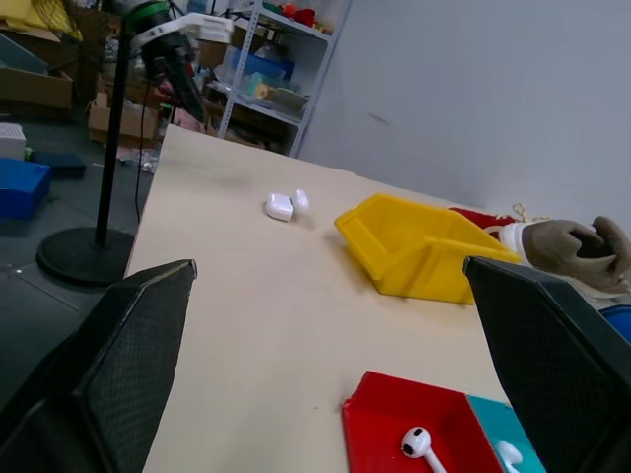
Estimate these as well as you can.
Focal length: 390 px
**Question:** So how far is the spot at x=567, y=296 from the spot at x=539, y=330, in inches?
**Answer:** 0.3

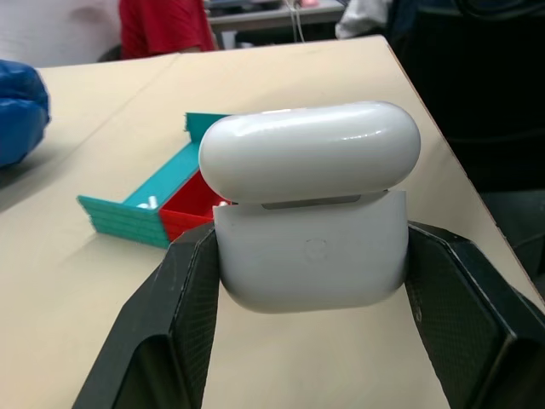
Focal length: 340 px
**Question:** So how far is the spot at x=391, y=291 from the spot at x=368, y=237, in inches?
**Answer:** 0.6

